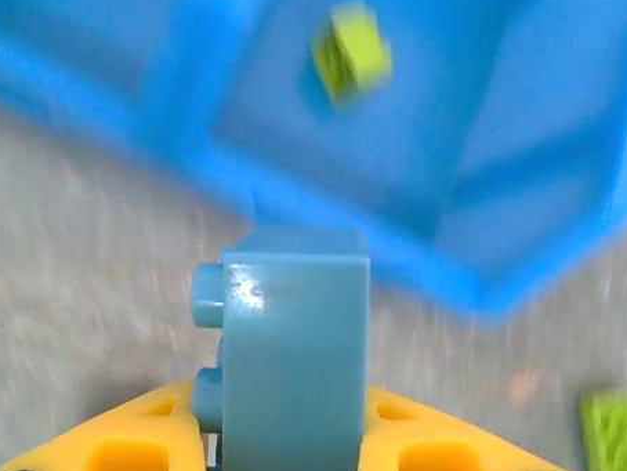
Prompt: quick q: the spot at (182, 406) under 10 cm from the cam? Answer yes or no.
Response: yes

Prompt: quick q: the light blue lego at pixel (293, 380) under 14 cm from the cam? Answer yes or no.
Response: yes

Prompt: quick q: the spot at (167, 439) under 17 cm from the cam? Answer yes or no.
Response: yes

